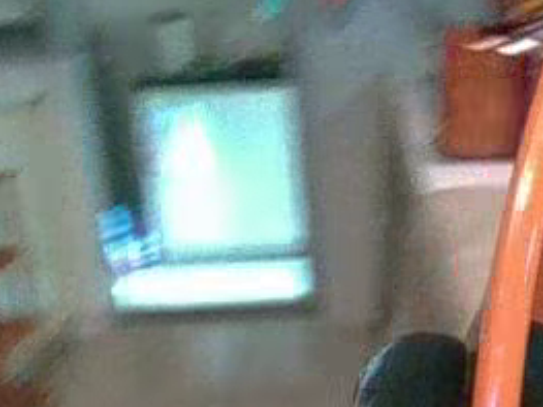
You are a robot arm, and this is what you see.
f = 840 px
How far is the spot at pixel [500, 370] from me, looking through this camera?
A) 1.3 in
B) 2.7 in
B)
Between the spot at pixel [477, 124] and the spot at pixel [500, 370], how far is it?
A) 28.7 in
B) 15.2 in
C) 53.9 in
A)
Can you measure the spot at pixel [521, 205] to the spot at pixel [459, 89]?
A) 11.4 in
B) 17.9 in
C) 28.2 in
C)
depth from camera for the spot at pixel [521, 205]
A) 6.1 in
B) 3.0 in
C) 1.5 in
D) 12.3 in
B)
Less than 10 in from the camera: is that where the spot at pixel [477, 124] is?
A) No
B) Yes
A)
I want to know how far the spot at pixel [459, 89] is from the camera.
A) 46.2 in
B) 30.2 in
B)
